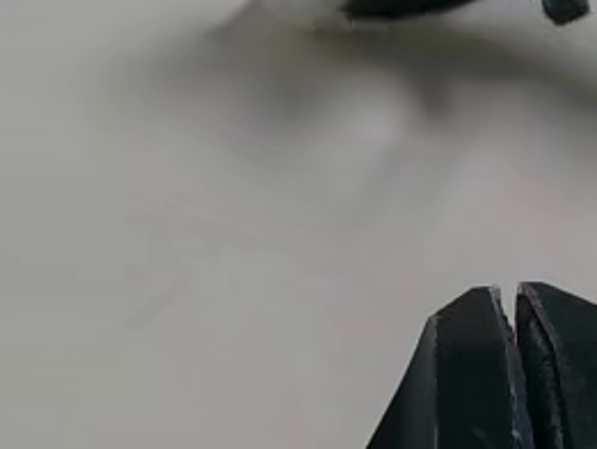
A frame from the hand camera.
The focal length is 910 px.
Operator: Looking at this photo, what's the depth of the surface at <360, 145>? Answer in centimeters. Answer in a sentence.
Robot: The surface at <360, 145> sits 28.4cm from the camera.
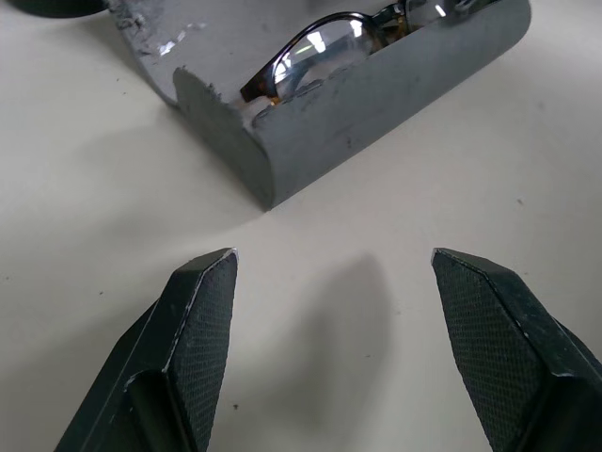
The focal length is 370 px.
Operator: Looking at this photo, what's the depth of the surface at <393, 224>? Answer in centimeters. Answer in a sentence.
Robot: The surface at <393, 224> sits 13.6cm from the camera.
